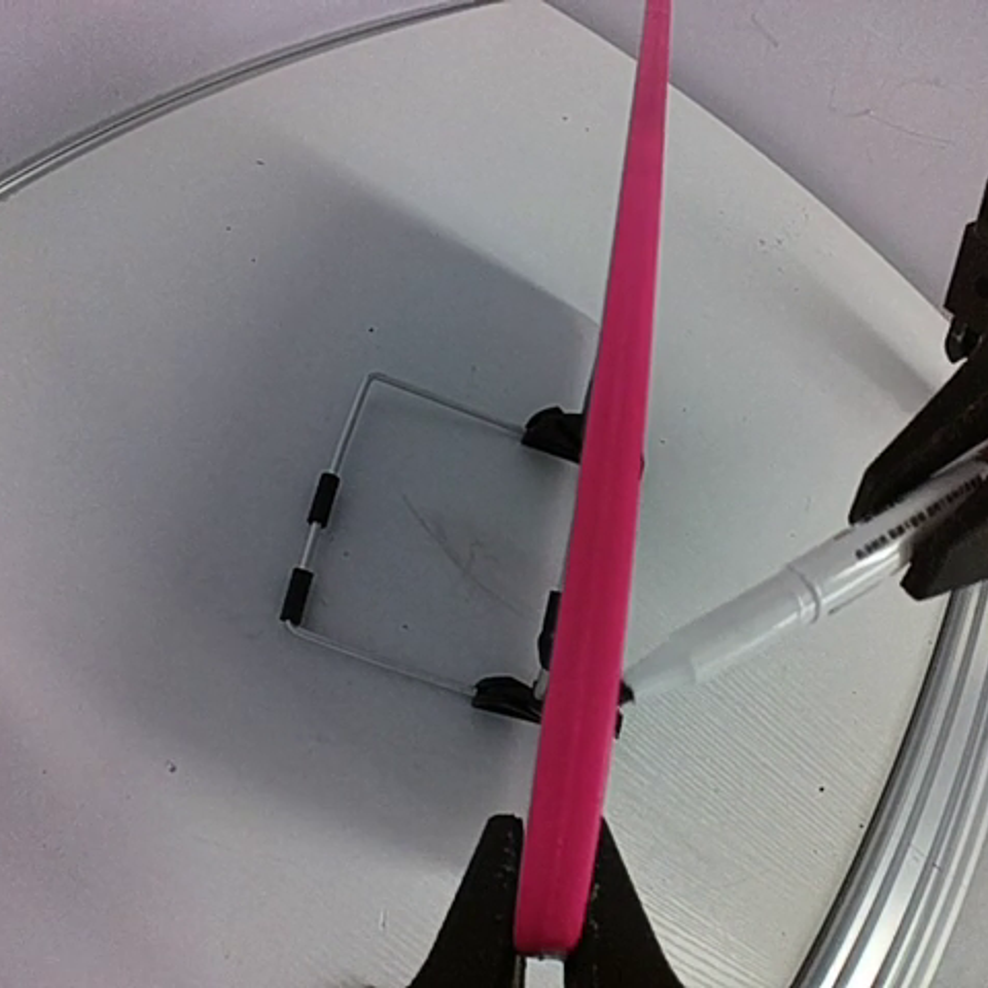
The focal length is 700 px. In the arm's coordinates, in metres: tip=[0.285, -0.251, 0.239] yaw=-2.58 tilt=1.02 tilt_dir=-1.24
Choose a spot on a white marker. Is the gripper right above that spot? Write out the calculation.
White marker: pixel (832, 575)
Spot straight below the gripper: (376, 843)
Offset right in the image ~ 0.030 m
Offset up in the image ~ 0.033 m
Image right, in the arm's axes = (cos(yaw), sin(yaw)) = (cos(-2.58), sin(-2.58)) = (-0.846, -0.533)
Image up, in the arm's axes = (-sin(yaw), cos(yaw)) = (0.533, -0.846)
Move = offset right * image right + offset up * image up = 0.030 * (-0.846, -0.533) + 0.033 * (0.533, -0.846) = (-0.008, -0.044) m
New position = tip + move = (0.285, -0.251) + (-0.008, -0.044) = (0.277, -0.295) m
Length of the move = sqrt((-0.008)**2 + (-0.044)**2) = 0.045 m
Lined up (within 0.02 m)? 0.045 >= 0.02, so no
